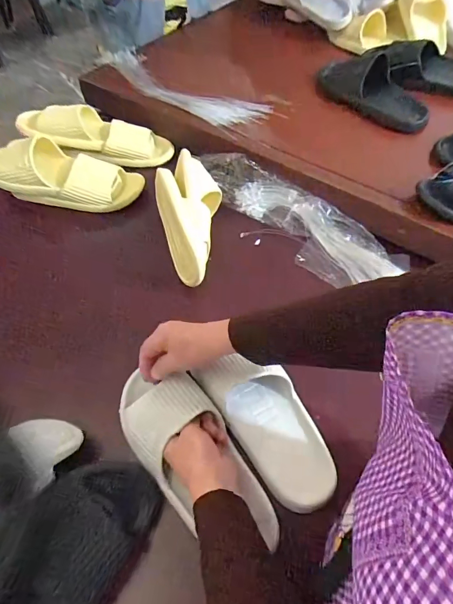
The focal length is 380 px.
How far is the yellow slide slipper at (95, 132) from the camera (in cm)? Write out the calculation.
Edges: (19, 114), (169, 161)
True size parallel to the image plane ≈ 32.7 cm
Size in the image = √((169 − 19)² + (161 − 114)²) = 157 px
Distance = focal length × true size ÷ size in the image = 380 × 32.7 ÷ 157 = 79.1 cm
